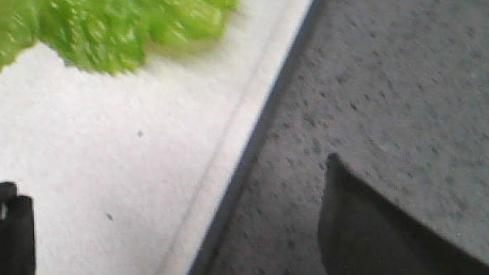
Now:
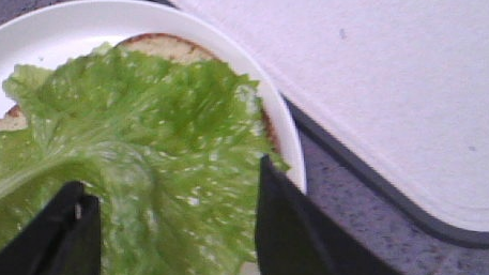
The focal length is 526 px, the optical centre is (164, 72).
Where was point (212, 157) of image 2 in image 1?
moved
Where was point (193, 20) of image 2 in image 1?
out of view
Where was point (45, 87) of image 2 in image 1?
moved
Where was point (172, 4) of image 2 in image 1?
out of view
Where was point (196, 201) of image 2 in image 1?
moved
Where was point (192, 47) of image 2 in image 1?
out of view
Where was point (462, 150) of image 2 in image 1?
[94, 215]
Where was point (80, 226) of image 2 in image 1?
on the gripper
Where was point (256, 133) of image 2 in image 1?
moved
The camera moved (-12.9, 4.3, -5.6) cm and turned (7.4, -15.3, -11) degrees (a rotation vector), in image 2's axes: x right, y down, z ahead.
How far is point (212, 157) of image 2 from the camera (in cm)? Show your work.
Same point in image 1: it moved, so can't triangulate
Depth: about 21.2 cm
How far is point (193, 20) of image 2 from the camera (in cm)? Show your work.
Same point in image 1: out of view, so can't triangulate
Depth: about 27.2 cm
